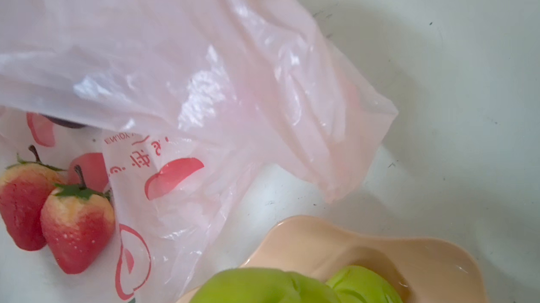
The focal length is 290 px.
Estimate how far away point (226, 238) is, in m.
0.257
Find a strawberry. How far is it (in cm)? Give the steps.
Pixel: (77, 209)
Opposite edges: (50, 249), (102, 193)
Apparent size = sqrt((102 - 50)^2 + (249 - 193)^2) = 76 px
True size: about 6.4 cm
Depth = focal length * true size / apparent size = 290 * 6.4 / 76 = 24.4 cm
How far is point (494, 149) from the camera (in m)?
0.232
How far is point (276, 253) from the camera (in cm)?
19.6
